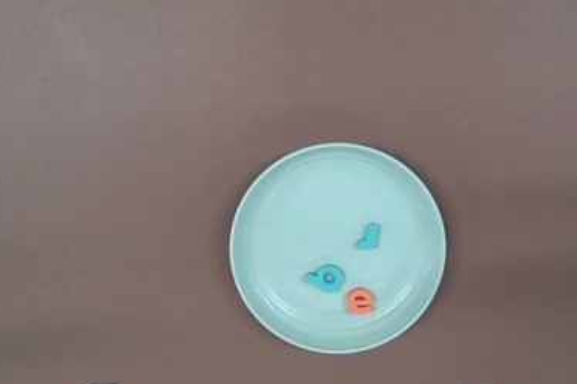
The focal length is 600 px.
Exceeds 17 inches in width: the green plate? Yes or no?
No
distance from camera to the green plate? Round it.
22 inches
